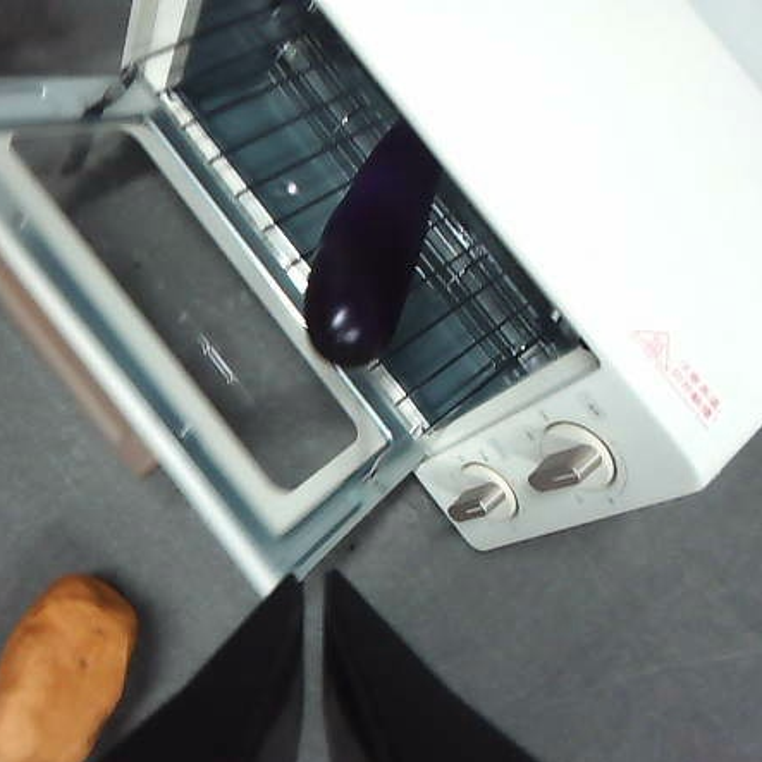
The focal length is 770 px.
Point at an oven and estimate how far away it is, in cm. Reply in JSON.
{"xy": [571, 155], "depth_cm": 33.7}
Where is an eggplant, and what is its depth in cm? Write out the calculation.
Pixel: (368, 250)
Opposite edges: (326, 227), (419, 258)
Span in pixels = √((419 − 326)² + (258 − 227)²) = 98 px
Actual span ≈ 5.3 cm
Depth = focal length × actual span / span in pixels = 770 × 5.3 / 98 = 41.6 cm
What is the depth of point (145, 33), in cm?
43.3
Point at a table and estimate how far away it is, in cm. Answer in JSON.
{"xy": [640, 690], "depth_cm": 50.6}
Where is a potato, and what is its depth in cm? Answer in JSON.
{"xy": [59, 676], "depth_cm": 34.5}
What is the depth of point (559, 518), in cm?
38.7
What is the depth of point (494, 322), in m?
0.53
